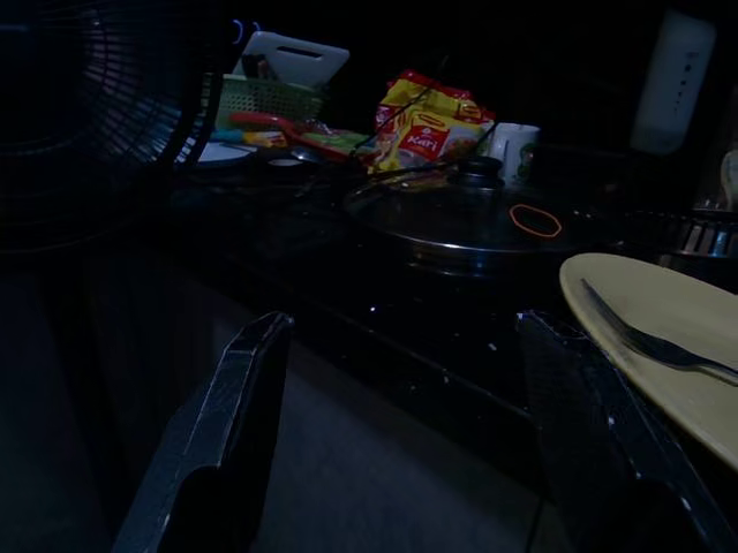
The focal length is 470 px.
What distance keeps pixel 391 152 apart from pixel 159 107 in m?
0.317

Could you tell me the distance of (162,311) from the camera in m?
0.602

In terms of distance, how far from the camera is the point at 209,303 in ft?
1.652

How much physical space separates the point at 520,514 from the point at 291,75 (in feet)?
2.557

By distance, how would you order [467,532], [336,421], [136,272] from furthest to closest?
1. [136,272]
2. [336,421]
3. [467,532]

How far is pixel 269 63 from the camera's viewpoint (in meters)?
0.803

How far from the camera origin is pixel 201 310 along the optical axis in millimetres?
523

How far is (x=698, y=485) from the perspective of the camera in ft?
0.209

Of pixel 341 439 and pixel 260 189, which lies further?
pixel 260 189

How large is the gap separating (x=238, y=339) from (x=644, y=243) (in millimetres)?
399

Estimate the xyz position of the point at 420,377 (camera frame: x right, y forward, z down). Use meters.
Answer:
(0.028, 0.284, 0.064)

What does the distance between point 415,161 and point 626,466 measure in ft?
1.961

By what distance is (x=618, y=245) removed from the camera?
16.08 inches

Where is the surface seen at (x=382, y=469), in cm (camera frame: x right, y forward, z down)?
(0.7, 37.0, 15.7)

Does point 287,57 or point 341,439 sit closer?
point 341,439

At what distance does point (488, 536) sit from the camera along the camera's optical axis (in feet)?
1.013

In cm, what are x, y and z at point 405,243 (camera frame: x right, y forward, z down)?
(2.8, 42.5, -2.5)

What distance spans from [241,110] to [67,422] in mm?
546

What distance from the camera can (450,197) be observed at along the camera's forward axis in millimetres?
500

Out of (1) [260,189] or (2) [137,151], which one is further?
(1) [260,189]

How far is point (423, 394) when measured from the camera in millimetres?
286

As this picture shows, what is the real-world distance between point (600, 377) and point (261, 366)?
5.8 cm

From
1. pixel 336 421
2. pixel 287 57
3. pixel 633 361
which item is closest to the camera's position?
pixel 633 361
